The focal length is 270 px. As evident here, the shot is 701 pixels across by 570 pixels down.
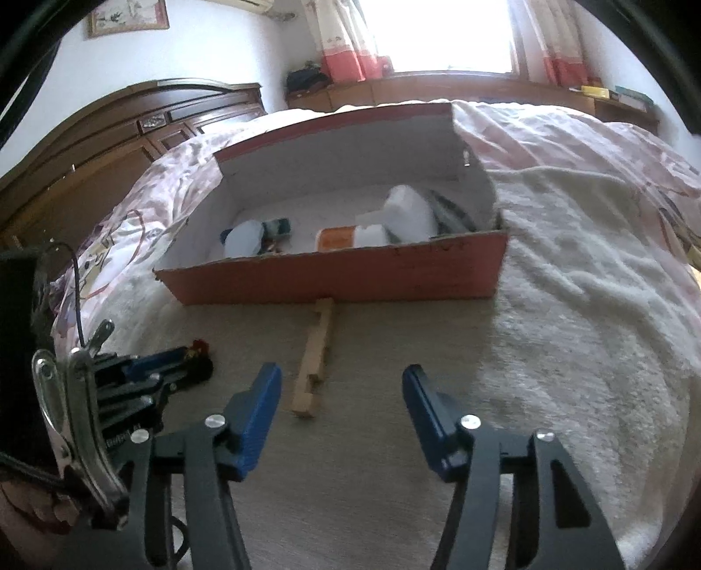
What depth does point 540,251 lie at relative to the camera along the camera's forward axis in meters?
0.163

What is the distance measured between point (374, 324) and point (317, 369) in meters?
0.045

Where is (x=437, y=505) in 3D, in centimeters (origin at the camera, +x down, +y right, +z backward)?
(9.4, 4.5, -9.1)

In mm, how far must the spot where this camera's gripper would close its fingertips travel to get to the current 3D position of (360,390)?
18

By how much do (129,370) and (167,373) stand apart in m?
0.036

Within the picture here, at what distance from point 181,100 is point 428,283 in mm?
1590

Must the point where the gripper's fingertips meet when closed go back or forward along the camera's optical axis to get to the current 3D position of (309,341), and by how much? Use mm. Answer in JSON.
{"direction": "forward", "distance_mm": 28}

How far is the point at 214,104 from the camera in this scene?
46.30 inches

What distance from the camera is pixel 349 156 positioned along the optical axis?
0.830 ft

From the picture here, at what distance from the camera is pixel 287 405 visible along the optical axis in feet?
0.475

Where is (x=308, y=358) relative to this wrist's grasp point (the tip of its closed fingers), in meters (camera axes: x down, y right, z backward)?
(-0.003, -0.018, -0.021)

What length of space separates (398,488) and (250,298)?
0.535ft

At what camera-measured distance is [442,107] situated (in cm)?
18.5

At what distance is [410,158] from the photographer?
24.0 cm

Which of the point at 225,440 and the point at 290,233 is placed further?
the point at 290,233

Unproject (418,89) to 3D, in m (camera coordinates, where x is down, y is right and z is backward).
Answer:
(-1.737, 0.658, -1.632)

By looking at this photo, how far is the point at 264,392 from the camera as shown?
0.092 m

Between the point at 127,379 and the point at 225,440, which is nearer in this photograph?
the point at 225,440

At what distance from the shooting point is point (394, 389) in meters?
0.135

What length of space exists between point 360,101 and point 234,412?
2.484 metres

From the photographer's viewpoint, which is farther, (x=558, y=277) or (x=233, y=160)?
(x=233, y=160)

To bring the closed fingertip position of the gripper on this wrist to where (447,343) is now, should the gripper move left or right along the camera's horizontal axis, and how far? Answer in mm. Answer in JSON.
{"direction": "right", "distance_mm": 61}

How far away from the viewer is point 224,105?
125.4 centimetres

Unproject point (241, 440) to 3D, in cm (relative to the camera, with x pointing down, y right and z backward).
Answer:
(4.1, -2.9, -6.8)

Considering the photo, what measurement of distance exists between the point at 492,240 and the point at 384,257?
0.060 m

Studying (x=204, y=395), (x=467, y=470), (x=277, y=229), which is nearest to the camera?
(x=467, y=470)

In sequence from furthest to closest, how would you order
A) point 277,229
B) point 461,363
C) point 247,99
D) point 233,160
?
point 247,99
point 233,160
point 277,229
point 461,363
